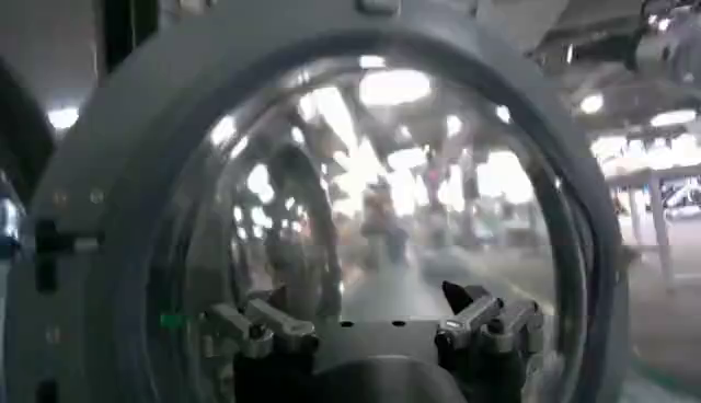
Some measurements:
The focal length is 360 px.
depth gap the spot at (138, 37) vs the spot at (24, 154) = 5.7 in.
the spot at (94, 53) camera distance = 12.0 in.
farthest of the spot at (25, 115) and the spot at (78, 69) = The spot at (78, 69).
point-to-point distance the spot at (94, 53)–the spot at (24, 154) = 4.3 in.
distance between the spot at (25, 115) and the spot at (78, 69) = 2.4 in.
